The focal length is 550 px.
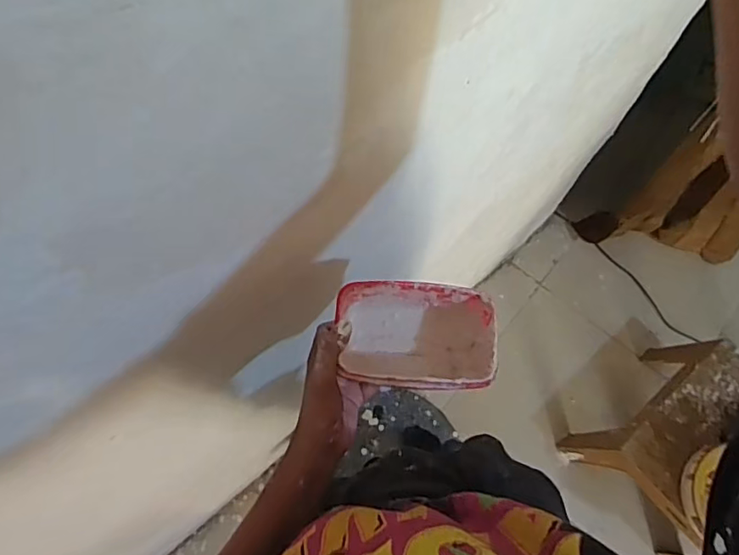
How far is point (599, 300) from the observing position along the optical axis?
2032mm

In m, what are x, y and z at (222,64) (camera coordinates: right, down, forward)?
(-0.080, -0.116, 0.297)

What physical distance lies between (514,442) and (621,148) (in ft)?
3.550

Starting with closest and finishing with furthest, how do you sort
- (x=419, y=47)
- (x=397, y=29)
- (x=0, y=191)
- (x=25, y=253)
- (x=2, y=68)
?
(x=2, y=68) → (x=0, y=191) → (x=25, y=253) → (x=397, y=29) → (x=419, y=47)

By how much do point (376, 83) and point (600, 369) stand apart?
5.931 ft

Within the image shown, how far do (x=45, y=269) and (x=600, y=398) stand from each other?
6.361 feet

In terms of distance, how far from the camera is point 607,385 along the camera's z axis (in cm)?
193.6

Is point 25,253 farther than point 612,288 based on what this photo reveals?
No

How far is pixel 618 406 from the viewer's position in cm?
190.2

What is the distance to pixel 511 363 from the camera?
6.615ft

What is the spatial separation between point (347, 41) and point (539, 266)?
185.1cm

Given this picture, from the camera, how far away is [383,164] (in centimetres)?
55.8

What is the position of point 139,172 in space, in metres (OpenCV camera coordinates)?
(-0.132, -0.061, 0.316)

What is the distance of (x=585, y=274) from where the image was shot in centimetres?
205.0

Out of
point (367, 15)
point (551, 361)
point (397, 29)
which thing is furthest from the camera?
point (551, 361)

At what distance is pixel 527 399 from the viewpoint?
6.493 ft

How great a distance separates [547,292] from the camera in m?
2.059

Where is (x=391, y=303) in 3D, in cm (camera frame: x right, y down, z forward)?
(2.5, 2.9, 61.9)

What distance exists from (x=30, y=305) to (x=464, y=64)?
40.4 centimetres

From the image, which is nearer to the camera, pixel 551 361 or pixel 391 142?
pixel 391 142

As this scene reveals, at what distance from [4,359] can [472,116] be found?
1.642 feet

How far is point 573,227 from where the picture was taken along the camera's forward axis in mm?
2064

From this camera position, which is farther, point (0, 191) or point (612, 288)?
point (612, 288)
